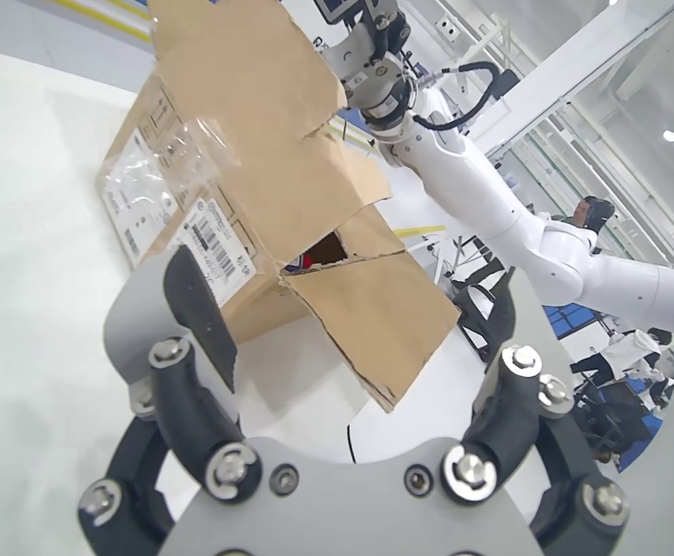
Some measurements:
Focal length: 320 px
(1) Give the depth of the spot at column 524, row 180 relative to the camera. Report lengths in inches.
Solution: 266.9 inches
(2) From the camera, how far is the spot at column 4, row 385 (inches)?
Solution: 8.8 inches
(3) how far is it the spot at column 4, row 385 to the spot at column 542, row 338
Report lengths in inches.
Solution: 12.8 inches
